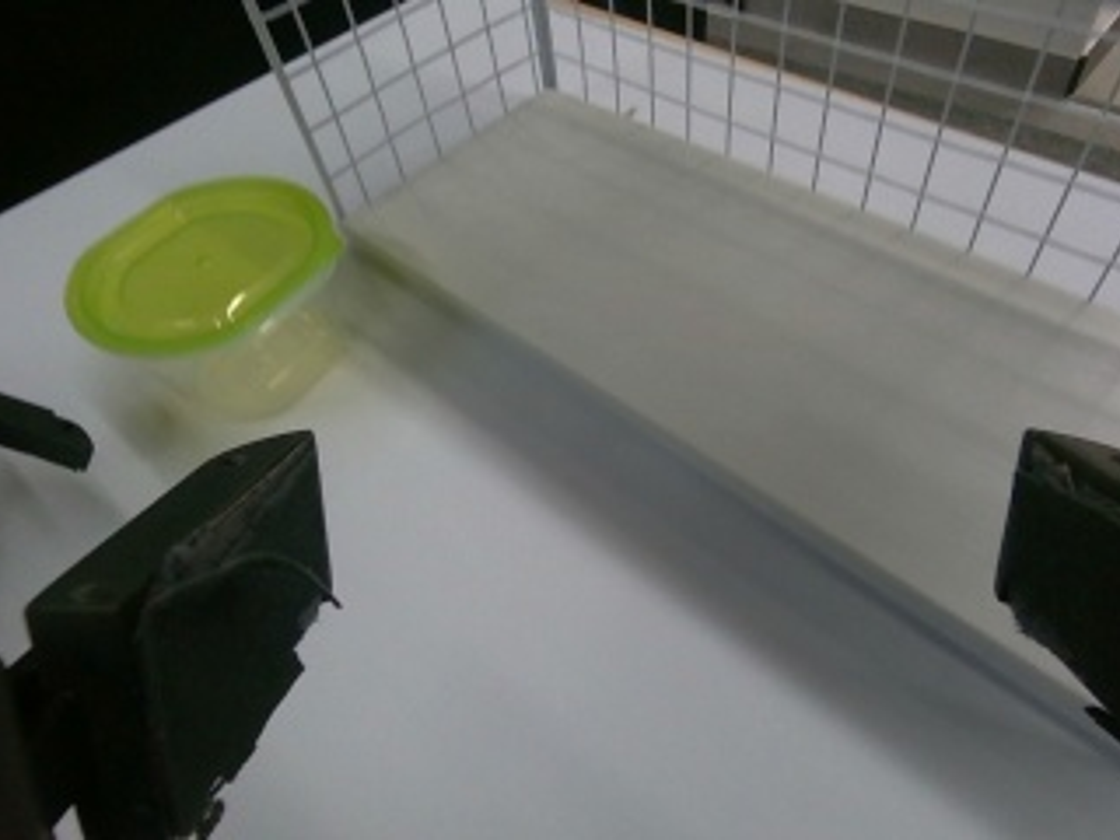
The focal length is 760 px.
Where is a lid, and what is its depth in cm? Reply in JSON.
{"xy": [204, 264], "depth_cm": 30.7}
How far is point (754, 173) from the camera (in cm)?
37.2
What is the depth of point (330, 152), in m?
0.443
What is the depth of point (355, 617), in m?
0.267
